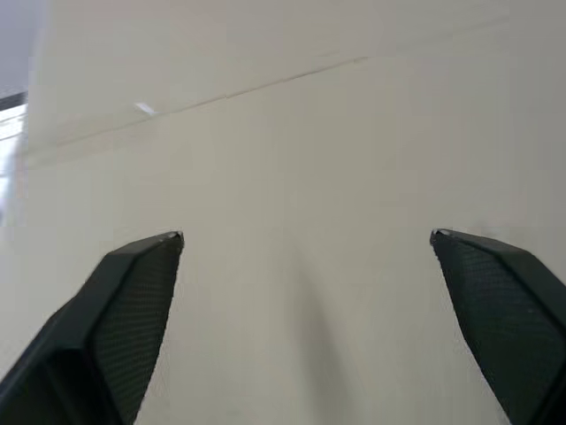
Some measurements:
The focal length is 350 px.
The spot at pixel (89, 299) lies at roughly 6.2 centimetres from the camera.
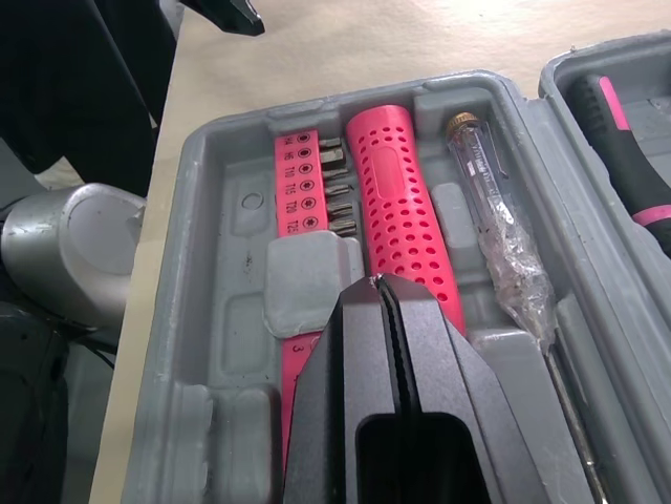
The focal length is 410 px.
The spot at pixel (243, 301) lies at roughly 13.2 centimetres from the camera.
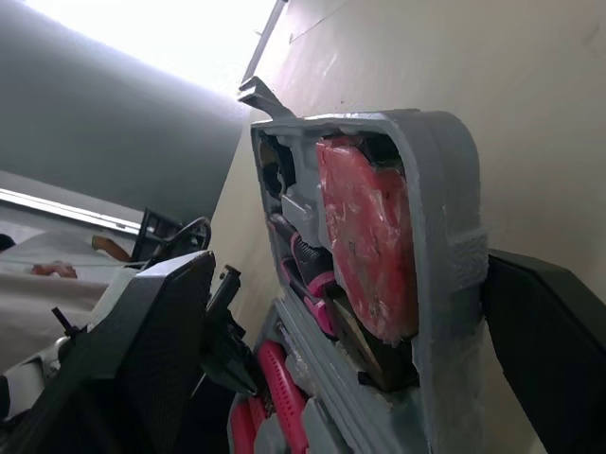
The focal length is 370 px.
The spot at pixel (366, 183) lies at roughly 9.0 centimetres from the camera.
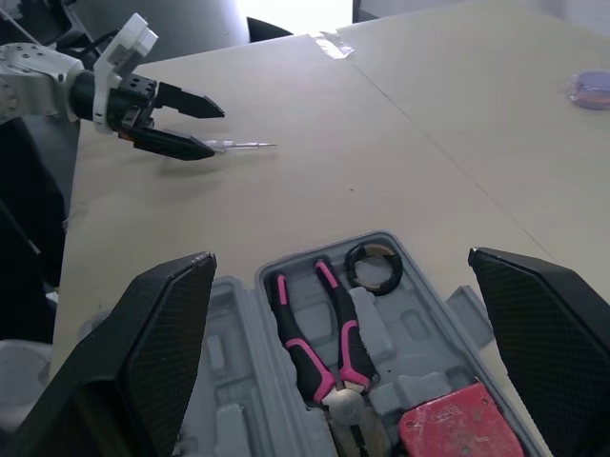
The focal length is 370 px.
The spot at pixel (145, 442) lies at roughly 6.1 centimetres from the camera.
